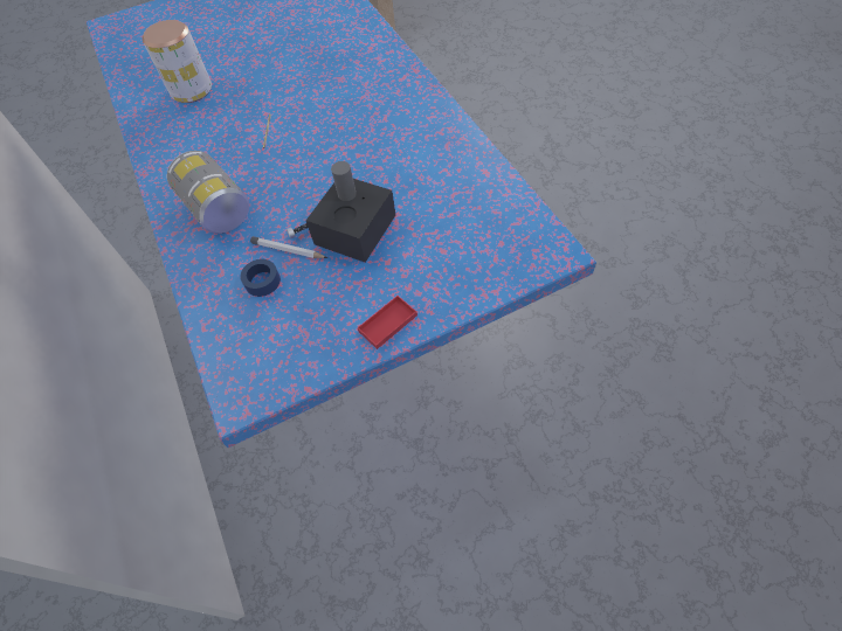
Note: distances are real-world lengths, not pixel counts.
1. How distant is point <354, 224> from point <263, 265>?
around 0.14 metres
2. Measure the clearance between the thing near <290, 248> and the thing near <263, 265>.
around 0.03 metres
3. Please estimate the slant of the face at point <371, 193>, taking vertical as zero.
around 90 degrees
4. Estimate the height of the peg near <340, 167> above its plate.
around 0.05 metres
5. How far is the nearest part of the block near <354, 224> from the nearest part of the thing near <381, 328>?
around 0.08 metres
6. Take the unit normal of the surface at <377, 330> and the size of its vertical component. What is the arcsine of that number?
around 90 degrees
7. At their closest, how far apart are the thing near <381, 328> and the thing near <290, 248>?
around 0.12 metres
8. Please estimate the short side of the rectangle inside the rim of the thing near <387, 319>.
around 0.03 metres
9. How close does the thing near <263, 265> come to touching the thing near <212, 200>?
around 0.08 metres
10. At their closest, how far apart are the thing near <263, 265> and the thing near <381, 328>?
around 0.13 metres
